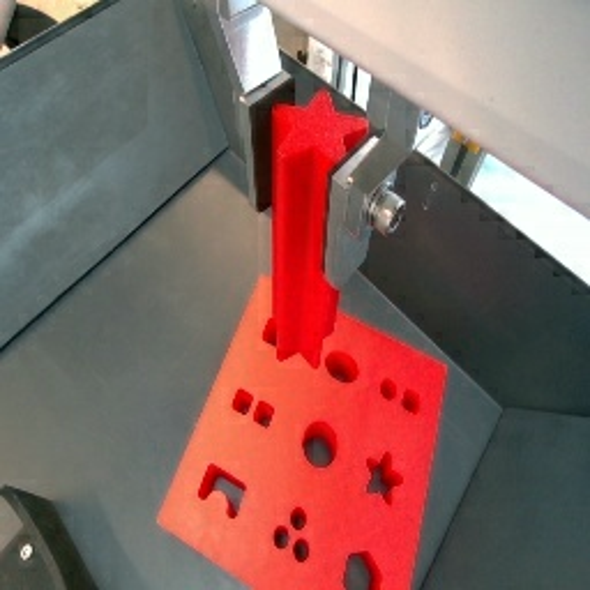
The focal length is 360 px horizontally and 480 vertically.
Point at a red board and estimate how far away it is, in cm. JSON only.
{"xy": [247, 492], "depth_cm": 34.6}
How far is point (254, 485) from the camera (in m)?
0.348
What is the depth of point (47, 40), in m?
0.453
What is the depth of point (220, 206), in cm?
54.7
